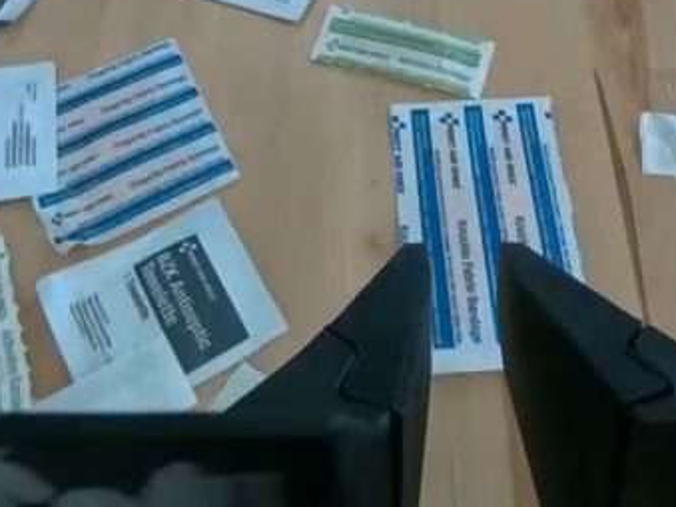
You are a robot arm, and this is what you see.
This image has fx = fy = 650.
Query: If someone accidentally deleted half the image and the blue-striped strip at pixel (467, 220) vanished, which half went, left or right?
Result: right
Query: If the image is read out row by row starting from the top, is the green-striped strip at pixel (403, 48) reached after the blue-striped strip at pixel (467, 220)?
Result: no
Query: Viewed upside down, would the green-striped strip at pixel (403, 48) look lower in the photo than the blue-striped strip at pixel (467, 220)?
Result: yes
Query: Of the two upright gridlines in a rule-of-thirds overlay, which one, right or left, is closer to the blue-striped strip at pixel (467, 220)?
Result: right
